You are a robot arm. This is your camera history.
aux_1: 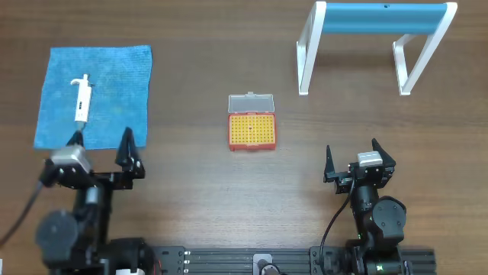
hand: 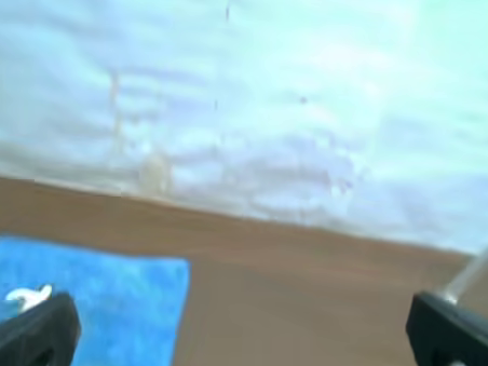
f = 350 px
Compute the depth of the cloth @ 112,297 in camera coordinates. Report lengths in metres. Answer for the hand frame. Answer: 0.476 m
